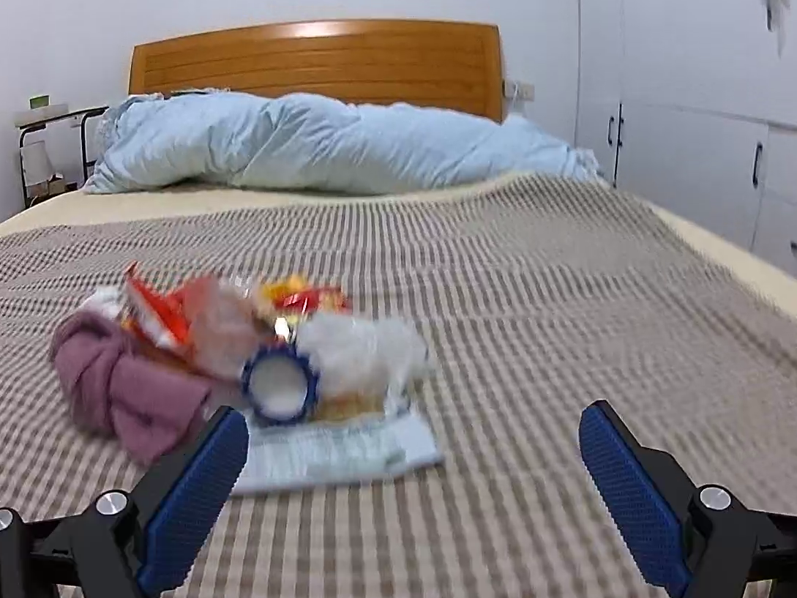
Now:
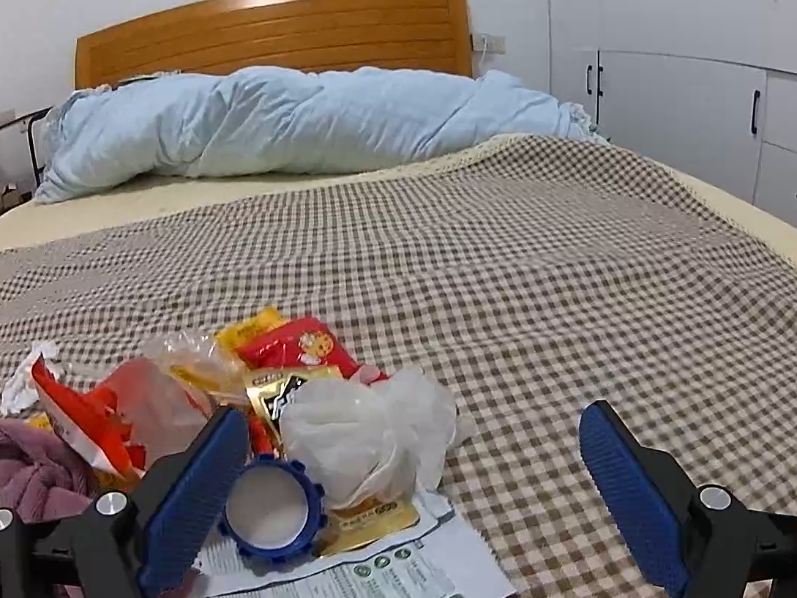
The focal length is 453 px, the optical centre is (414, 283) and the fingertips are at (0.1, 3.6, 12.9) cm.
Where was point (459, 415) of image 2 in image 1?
[429, 356]
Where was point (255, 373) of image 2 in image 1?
[282, 312]
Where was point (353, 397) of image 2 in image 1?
[351, 323]
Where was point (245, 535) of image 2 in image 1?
[260, 401]
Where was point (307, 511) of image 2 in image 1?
[306, 392]
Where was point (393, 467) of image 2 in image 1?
[373, 374]
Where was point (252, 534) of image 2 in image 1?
[266, 401]
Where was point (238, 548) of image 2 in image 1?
[253, 411]
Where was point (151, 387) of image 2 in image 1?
[206, 302]
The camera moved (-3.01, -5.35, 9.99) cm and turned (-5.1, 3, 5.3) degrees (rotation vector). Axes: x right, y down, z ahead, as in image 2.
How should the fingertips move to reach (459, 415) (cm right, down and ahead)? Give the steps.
In image 1: (429, 356)
Lens distortion: small
Without the rotation = (429, 356) rotated by (5.1, -3, -5.3) degrees = (410, 315)
Shift in y = 315 - 415 = -100 px
Pixels from centre = 315 - 283 = 32 px
Depth = (focal length * move down - pixels from centre * move ahead) / shift = (453 * (-5.35) - 32 * 9.99) / (-100) = (-2423.55 - 319.68) / (-100) = -2743.23 / (-100) = 27.4 cm
Right of the camera ≈ 2.8 cm
Down from the camera ≈ 8.3 cm
Offset = (right, down, depth) - fingertips = (2.8, 8.3, 27.4) - (0.1, 3.6, 12.9) = (2.7, 4.7, 14.5) cm
Would closing now pinch that exact spot? no
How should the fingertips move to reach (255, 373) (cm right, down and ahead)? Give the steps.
In image 1: (282, 312)
Lens distortion: small
Without the rotation = (282, 312) rotated by (5.1, -3, -5.3) degrees = (258, 285)
Shift in y = 285 - 373 = -88 px
Pixels from centre = 285 - 283 = 2 px
Depth = (focal length * move down - pixels from centre * move ahead) / shift = (453 * (-5.35) - 2 * 9.99) / (-88) = (-2423.55 - 19.98) / (-88) = -2443.53 / (-88) = 27.8 cm
Right of the camera ≈ -10.4 cm
Down from the camera ≈ 5.9 cm
Offset = (right, down, depth) - fingertips = (-10.4, 5.9, 27.8) - (0.1, 3.6, 12.9) = (-10.5, 2.3, 14.9) cm
Would closing now pinch that exact spot? no
